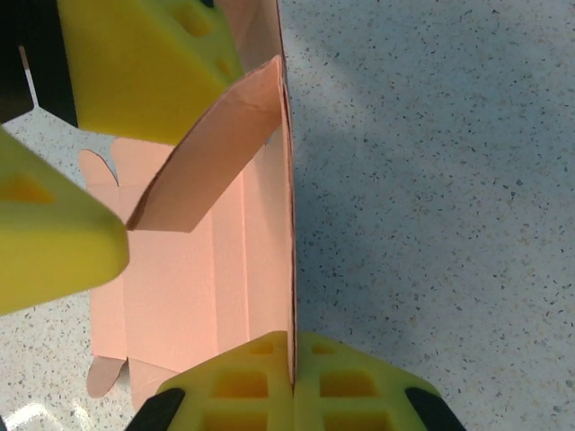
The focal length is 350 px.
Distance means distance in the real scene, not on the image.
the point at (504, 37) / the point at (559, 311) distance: 7.8 inches
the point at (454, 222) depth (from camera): 9.7 inches
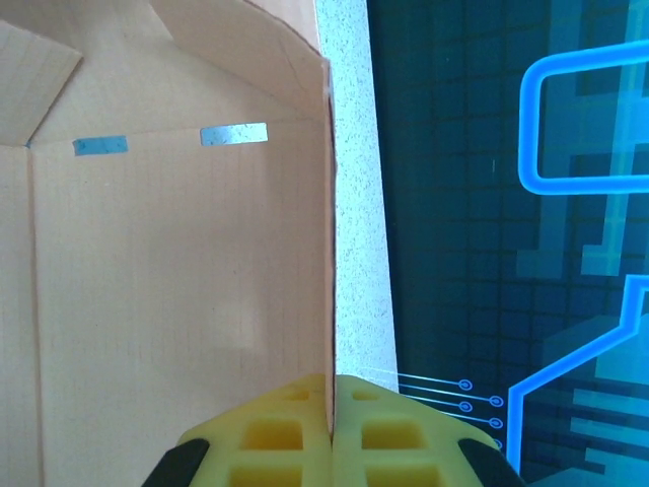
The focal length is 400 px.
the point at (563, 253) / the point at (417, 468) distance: 17.3 inches
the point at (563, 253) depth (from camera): 16.7 inches
